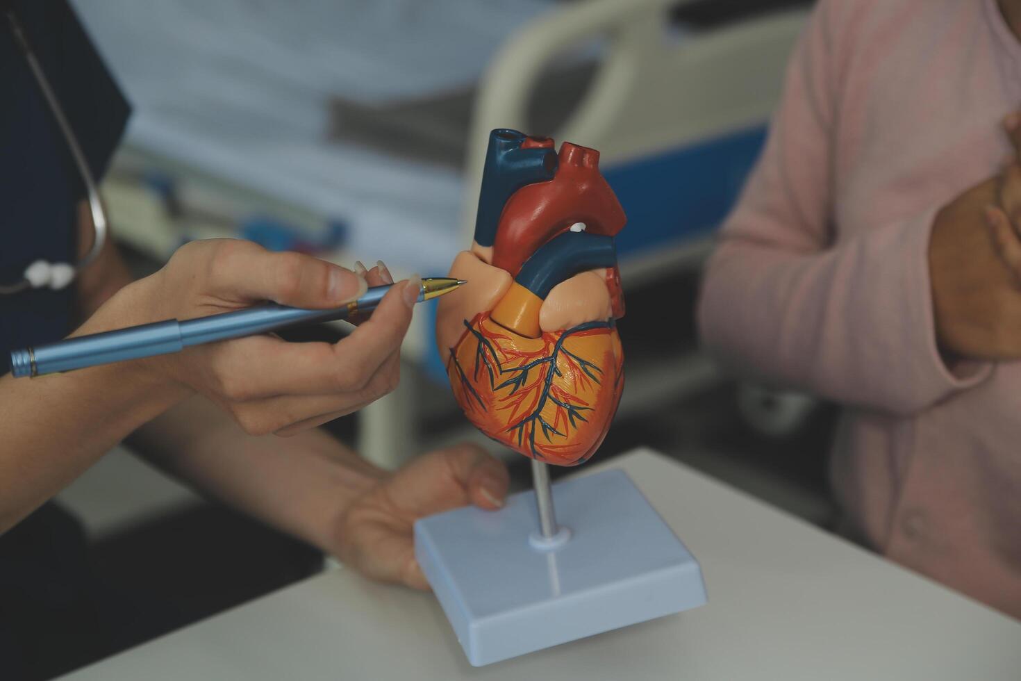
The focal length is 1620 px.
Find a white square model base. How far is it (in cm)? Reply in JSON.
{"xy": [560, 576], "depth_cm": 58.4}
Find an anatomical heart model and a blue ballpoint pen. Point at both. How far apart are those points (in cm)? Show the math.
Anatomical heart model: at (537, 301), depth ≈ 57.0 cm
Blue ballpoint pen: at (191, 332), depth ≈ 52.7 cm
Difference across the image ≈ 11.4 cm
Depth difference = 57.0 - 52.7 = 4.3 cm
Straight-line distance = sqrt(difference across the image^2 + depth difference^2) = sqrt(11.4^2 + 4.3^2) = 12.2 cm
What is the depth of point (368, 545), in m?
0.65
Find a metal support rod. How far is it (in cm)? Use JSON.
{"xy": [544, 499], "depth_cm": 59.8}
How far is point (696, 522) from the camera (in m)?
0.68
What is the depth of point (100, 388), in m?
0.58
